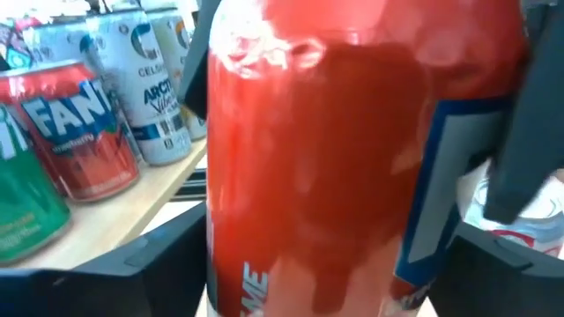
I need the approach-axis distance from the fingertips to the green can.
A. 35.5 centimetres
B. 74.6 centimetres
C. 8.1 centimetres
D. 16.9 centimetres
C
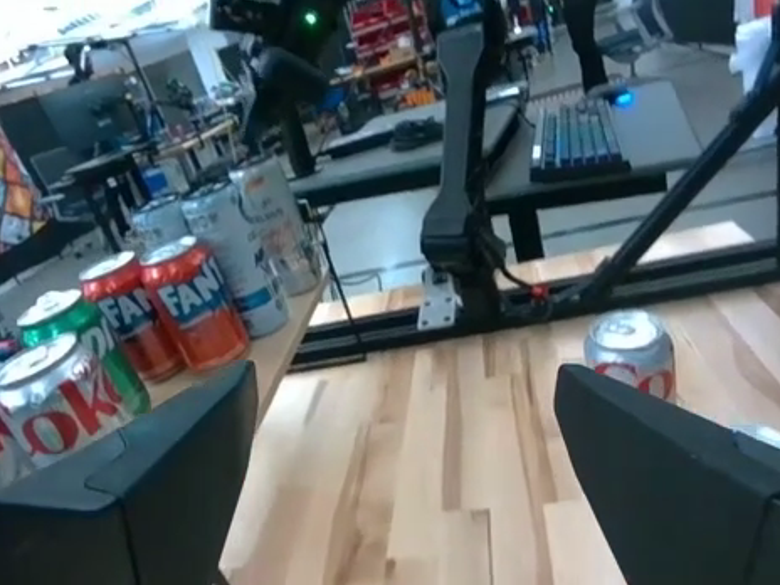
I need the approach-axis distance from the fingertips to the green can.
A. 30.1 centimetres
B. 18.2 centimetres
C. 11.0 centimetres
A
